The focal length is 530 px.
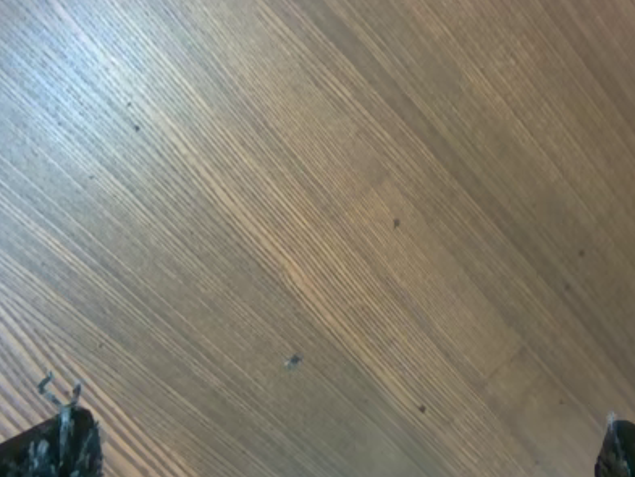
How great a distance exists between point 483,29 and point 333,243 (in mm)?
187

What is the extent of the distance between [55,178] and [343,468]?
0.831ft

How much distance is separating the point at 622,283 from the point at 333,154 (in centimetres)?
25.6

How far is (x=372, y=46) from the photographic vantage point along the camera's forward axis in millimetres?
349

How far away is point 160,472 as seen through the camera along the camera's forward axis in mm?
321

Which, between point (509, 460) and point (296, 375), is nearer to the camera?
point (296, 375)

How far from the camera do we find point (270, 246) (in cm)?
33.5

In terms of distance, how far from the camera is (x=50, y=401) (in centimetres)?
30.7

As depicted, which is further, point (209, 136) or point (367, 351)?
point (367, 351)

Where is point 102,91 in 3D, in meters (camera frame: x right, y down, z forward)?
(-0.123, -0.084, 0.312)

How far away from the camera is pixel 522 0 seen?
375 mm

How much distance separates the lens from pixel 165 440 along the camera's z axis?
1.055ft

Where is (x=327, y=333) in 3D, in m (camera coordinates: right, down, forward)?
(0.007, 0.063, 0.344)

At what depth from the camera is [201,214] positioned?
325 mm

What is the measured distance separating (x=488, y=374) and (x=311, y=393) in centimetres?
13.3

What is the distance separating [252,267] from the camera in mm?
332

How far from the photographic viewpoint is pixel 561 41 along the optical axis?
383 millimetres

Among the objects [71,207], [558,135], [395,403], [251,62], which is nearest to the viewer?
[71,207]

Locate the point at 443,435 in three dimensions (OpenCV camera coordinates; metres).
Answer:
(0.090, 0.141, 0.364)

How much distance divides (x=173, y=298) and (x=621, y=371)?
1.138ft

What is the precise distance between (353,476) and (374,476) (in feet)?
0.050

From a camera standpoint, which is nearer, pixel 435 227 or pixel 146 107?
pixel 146 107

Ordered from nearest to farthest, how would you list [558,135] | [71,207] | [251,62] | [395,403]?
[71,207] → [251,62] → [395,403] → [558,135]
